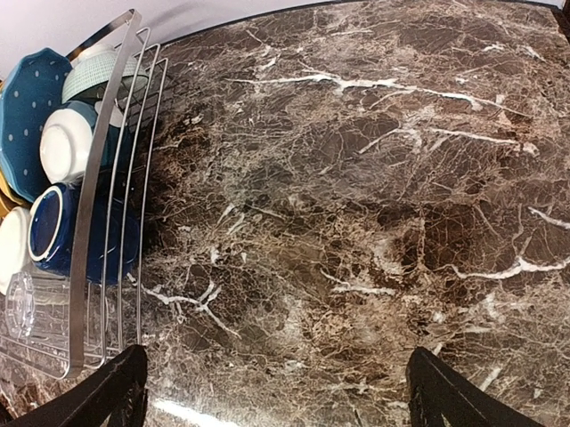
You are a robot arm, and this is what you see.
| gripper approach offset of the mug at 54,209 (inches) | 5 |
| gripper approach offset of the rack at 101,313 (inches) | 3 |
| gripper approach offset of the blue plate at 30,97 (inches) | 8 |
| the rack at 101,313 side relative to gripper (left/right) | left |
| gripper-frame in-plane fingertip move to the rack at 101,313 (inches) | left by 5; down by 3 |
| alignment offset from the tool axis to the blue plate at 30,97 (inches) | left by 10; up by 4 |
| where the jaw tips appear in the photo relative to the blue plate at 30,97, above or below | below |
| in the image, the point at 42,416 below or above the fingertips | below |
